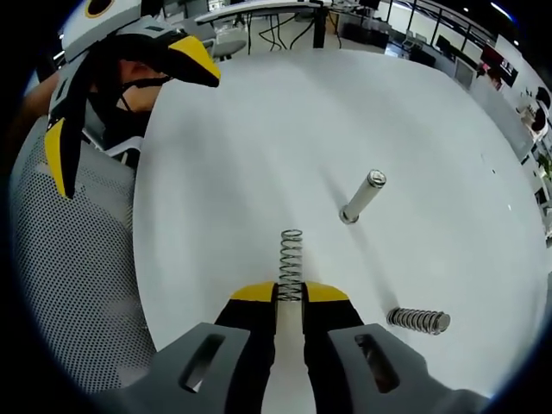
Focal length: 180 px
width of the spring: 1.6 centimeters
which farther the spring or the bare pin: The spring
